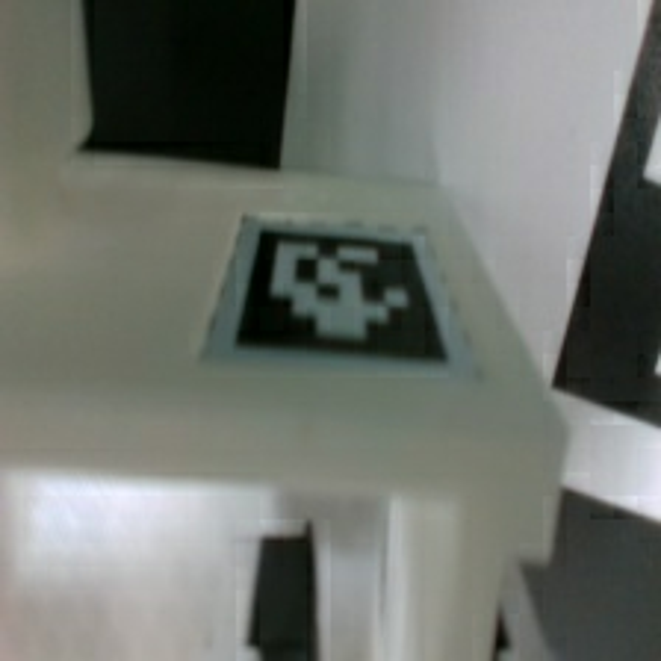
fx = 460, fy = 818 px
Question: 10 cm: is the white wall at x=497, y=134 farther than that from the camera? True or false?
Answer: false

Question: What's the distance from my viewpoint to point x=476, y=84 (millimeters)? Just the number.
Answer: 75

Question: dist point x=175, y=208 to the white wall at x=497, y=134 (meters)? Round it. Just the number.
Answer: 0.05

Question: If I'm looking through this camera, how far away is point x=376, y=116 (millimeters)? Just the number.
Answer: 76

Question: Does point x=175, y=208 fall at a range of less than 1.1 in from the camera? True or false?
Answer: false

